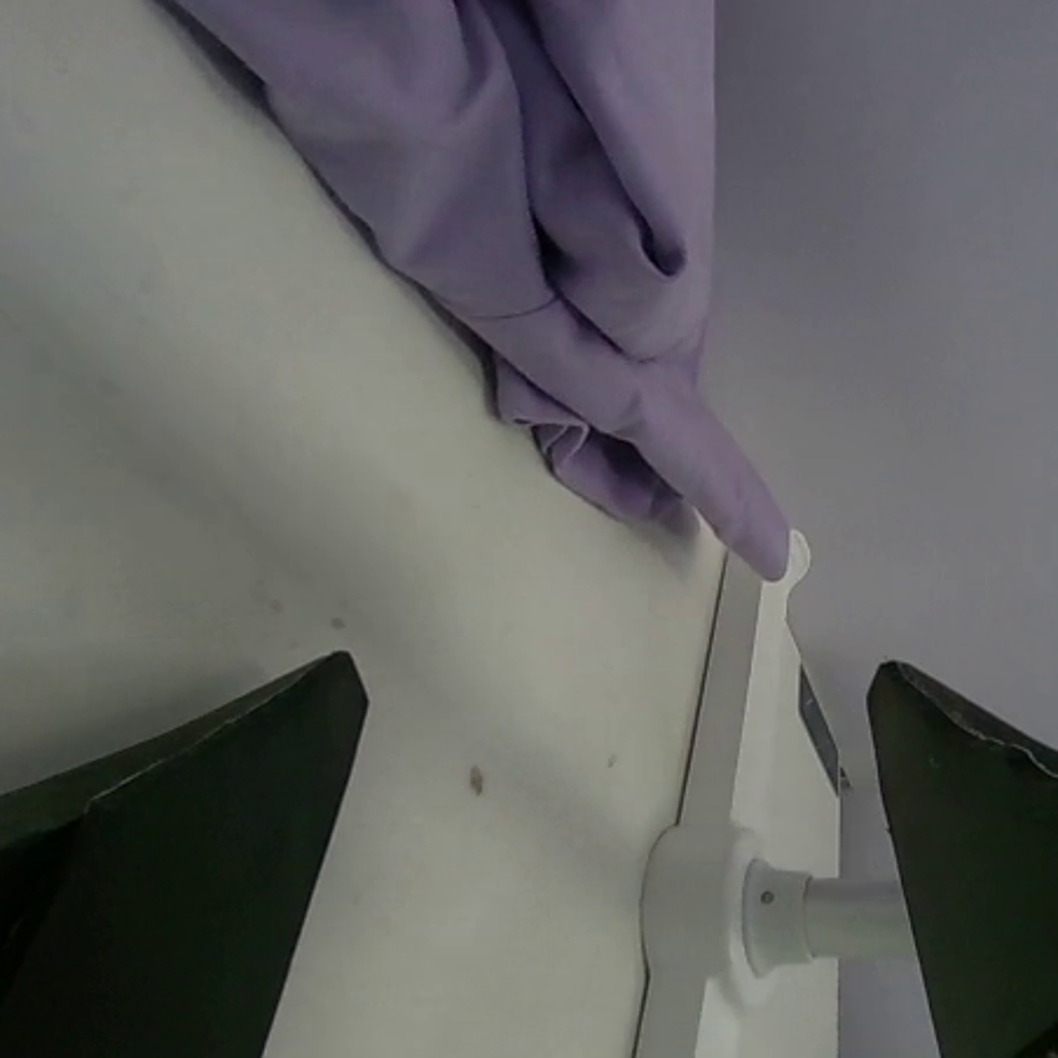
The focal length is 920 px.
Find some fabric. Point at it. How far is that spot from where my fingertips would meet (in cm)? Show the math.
Where the fingertips would meet: pixel (610, 677), depth ≈ 14.9 cm
Fabric: pixel (520, 146), depth ≈ 19.6 cm
Forward = object depth − fingertip depth = 19.6 − 14.9 = 4.7 cm
Right of the fingertips ≈ -2.1 cm
Down from the fingertips ≈ -10.9 cm
Total distance = √(forward² + right² + down²) = √(4.7² + (-2.1)² + (-10.9)²) = 12.1 cm
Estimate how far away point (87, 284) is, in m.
0.129
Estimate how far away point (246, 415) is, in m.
0.154
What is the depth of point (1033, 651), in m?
0.516
